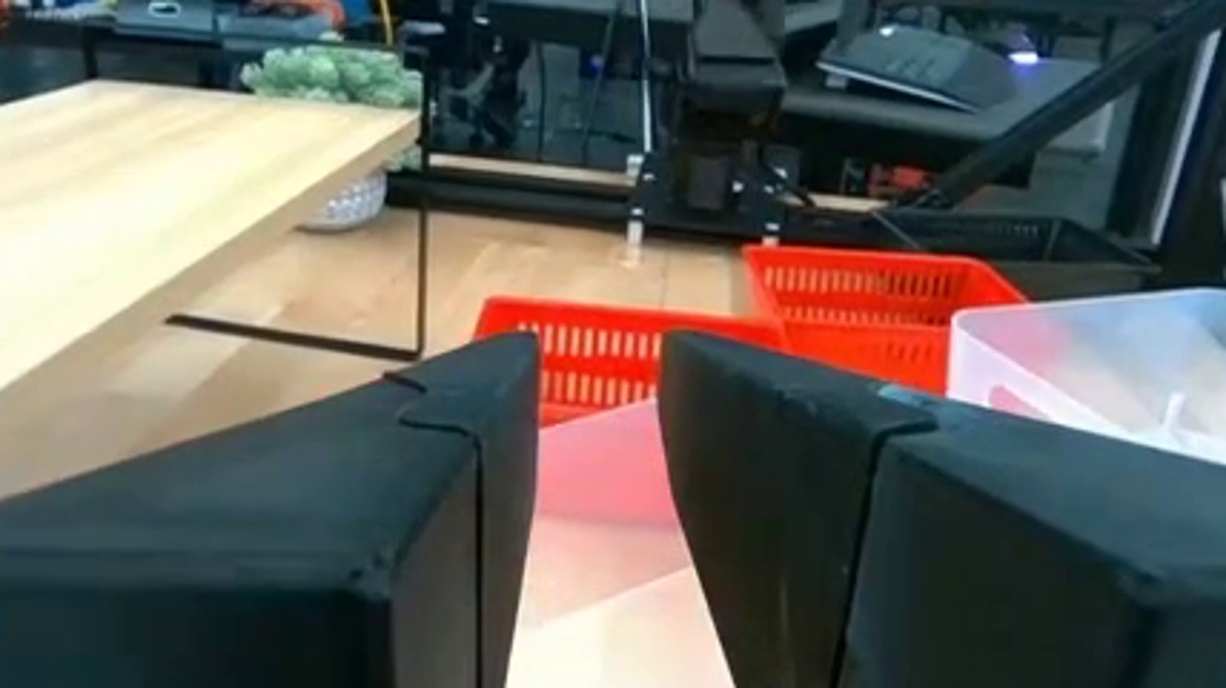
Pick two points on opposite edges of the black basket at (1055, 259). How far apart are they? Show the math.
Physical size ~ 30.7 cm
Opposite edges: (797, 241), (1154, 266)
Size in pixels = sqrt((1154 - 797)**2 + (266 - 241)**2) = 358 px
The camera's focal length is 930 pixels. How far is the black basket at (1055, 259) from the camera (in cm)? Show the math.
Depth = focal length * physical size / size in pixels = 930 * 30.7 / 358 = 79.8 cm
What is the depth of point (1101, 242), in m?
0.787
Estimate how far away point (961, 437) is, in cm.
6.1
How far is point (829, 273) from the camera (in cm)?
64.6
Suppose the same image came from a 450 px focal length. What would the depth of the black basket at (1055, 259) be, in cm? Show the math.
Depth = focal length * physical size / size in pixels = 450 * 30.7 / 358 = 38.6 cm
